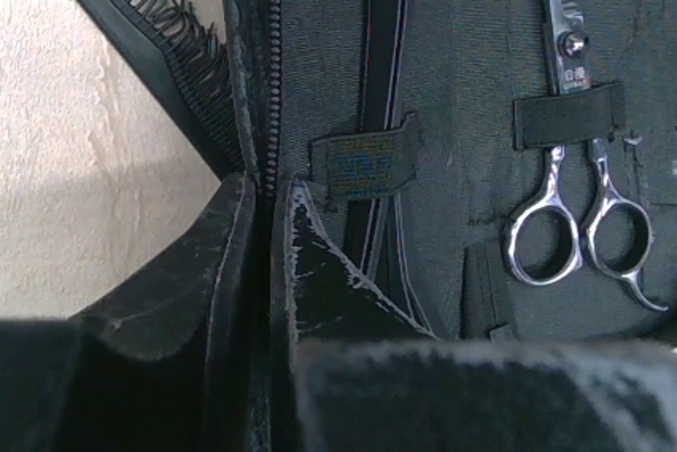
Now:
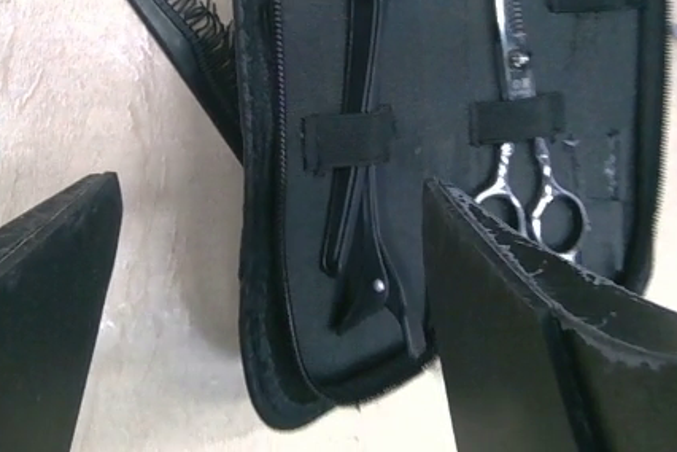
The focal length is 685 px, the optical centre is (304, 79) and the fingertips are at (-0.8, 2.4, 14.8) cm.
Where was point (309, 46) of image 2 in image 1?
[316, 47]
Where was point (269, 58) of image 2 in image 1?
[266, 66]
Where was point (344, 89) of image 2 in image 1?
[359, 98]
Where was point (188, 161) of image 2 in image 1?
[168, 198]
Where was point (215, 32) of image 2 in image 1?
[193, 38]
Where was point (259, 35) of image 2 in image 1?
[258, 41]
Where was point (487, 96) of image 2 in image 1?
[533, 91]
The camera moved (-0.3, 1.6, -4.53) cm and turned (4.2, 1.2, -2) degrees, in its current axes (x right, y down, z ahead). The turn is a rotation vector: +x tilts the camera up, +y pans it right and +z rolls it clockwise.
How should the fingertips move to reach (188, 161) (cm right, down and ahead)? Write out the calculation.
Match in image 1: (168, 198)
Lens distortion: small
Corrected for the turn = (168, 198) rotated by (-4.2, -1.2, 2) degrees = (146, 246)
Disparity in y = 246 - 161 = 85 px
Pixels from centre = 246 - 79 = 167 px
Depth = (focal length * move down - pixels from centre * move ahead) / disparity = (685 * 1.6 - 167 * (-4.53)) / 85 = (1096 - (-756.51)) / 85 = 1852.51 / 85 = 21.8 cm
Right of the camera = (x - centre x) * depth / focal length = (188 - 304) * 21.8 / 685 = -3.7 cm
Down from the camera = (y - centre y) * depth / focal length = (161 - 79) * 21.8 / 685 = 2.6 cm
From the fingertips = (right, down, depth) - fingertips = (-3.7, 2.6, 21.8) - (-0.8, 2.4, 14.8) = (-2.9, 0.2, 7.0) cm
Would the fingertips close on that exact spot? no
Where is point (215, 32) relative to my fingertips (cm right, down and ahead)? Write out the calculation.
Match in image 1: (193, 38)
Lens distortion: small
Corrected for the turn = (193, 38) rotated by (-4.2, -1.2, 2) degrees = (179, 84)
Disparity in y = 84 - 32 = 52 px
Pixels from centre = 84 - 79 = 5 px
Depth = (focal length * move down - pixels from centre * move ahead) / disparity = (685 * 1.6 - 5 * (-4.53)) / 52 = (1096 - (-22.65)) / 52 = 1118.65 / 52 = 21.5 cm
Right of the camera = (x - centre x) * depth / focal length = (215 - 304) * 21.5 / 685 = -2.8 cm
Down from the camera = (y - centre y) * depth / focal length = (32 - 79) * 21.5 / 685 = -1.5 cm
From the fingertips = (right, down, depth) - fingertips = (-2.8, -1.5, 21.5) - (-0.8, 2.4, 14.8) = (-2.0, -3.9, 6.7) cm
Would the fingertips close on that exact spot? no
